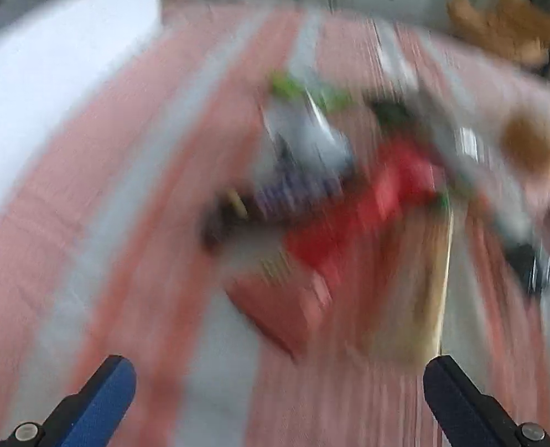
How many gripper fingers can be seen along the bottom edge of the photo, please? Two gripper fingers.
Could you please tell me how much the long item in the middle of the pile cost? I'm sorry, but the photo doesn't show what that item cost.
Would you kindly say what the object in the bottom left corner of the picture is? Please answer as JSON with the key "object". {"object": "blue and black gripper finger"}
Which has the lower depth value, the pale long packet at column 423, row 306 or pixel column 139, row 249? the pale long packet at column 423, row 306
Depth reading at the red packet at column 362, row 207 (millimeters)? Looks like 152 millimetres.
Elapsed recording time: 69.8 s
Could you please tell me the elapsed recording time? 69.8 s
